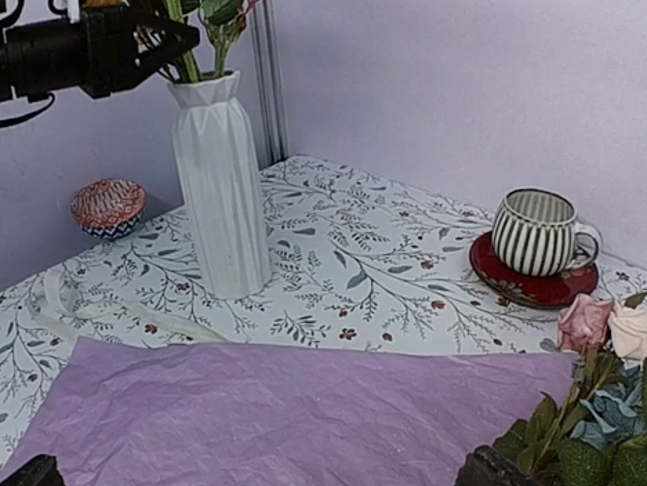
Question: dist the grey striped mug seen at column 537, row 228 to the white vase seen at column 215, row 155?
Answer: 0.334 m

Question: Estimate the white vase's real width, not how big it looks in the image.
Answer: 0.076 m

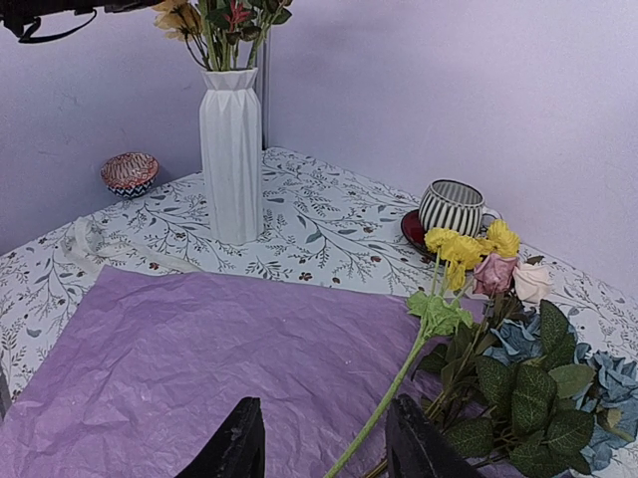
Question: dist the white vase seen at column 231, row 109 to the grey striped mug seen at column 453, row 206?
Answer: 0.319 m

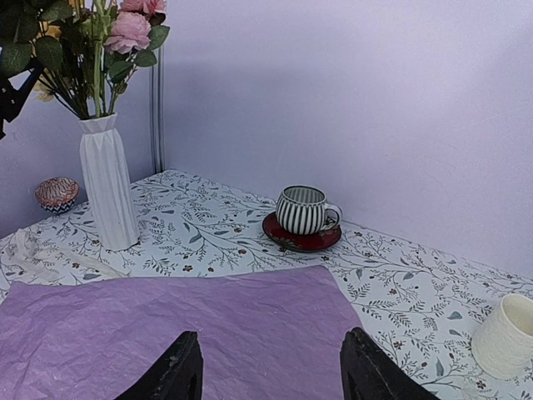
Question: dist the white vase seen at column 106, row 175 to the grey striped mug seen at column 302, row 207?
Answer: 0.344 m

